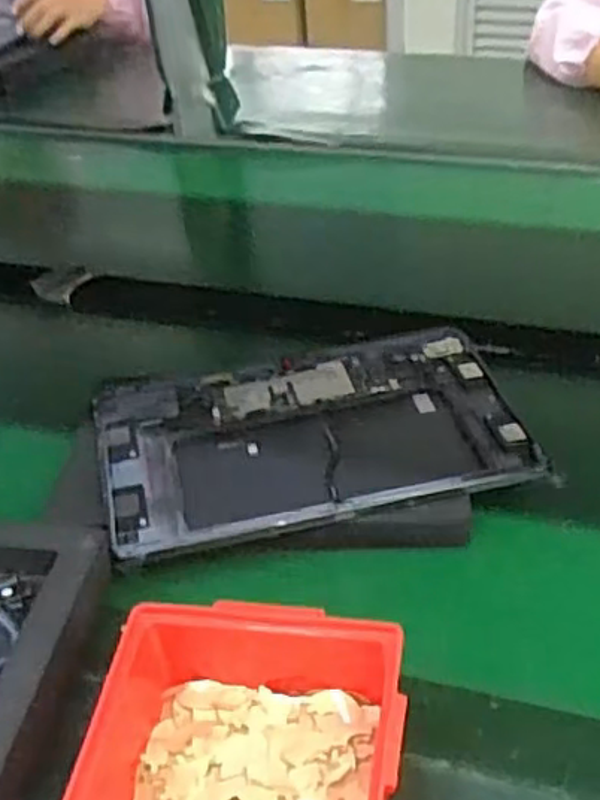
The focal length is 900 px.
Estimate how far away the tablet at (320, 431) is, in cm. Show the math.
Opposite edges: (99, 480), (510, 405)
Real span ~ 26.5 cm
Span in pixels = sqrt((510 - 99)**2 + (480 - 405)**2) = 418 px
Distance = focal length * real span / span in pixels = 900 * 26.5 / 418 = 57.1 cm
